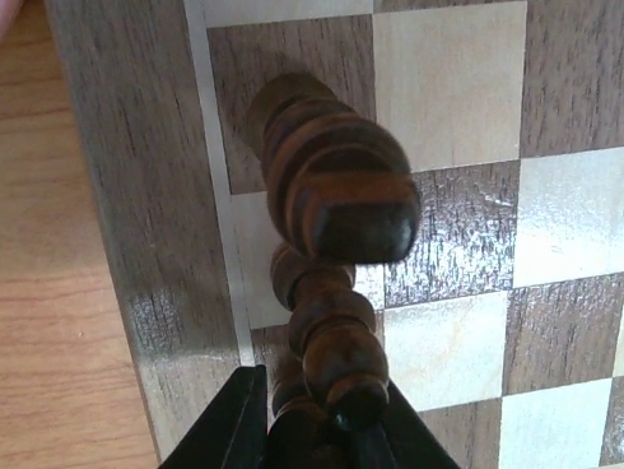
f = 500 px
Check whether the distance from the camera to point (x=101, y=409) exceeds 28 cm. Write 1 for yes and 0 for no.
0
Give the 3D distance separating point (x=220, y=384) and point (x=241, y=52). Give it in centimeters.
7.1
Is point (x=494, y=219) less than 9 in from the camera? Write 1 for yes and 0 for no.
1
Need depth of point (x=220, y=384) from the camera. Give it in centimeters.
11.2
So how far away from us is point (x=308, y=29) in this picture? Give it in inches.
3.4
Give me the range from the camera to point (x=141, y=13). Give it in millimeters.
83
